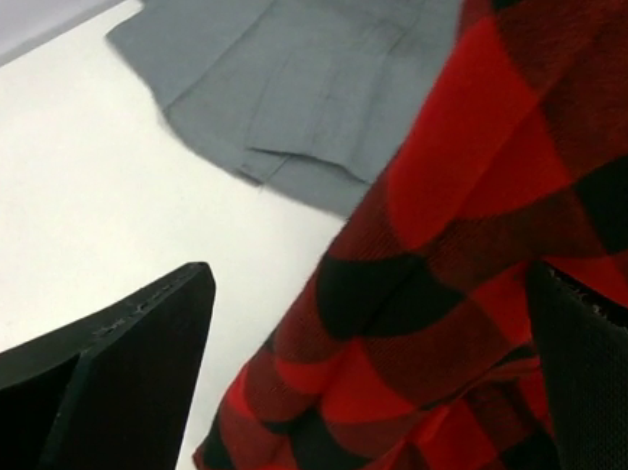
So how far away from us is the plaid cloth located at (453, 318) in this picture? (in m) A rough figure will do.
0.14
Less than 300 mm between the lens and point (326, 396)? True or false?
True.
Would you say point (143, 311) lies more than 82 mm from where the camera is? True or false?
True.
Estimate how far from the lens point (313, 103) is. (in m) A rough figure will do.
0.46
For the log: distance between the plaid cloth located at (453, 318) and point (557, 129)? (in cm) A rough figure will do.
6
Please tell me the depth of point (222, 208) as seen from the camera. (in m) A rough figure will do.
0.44
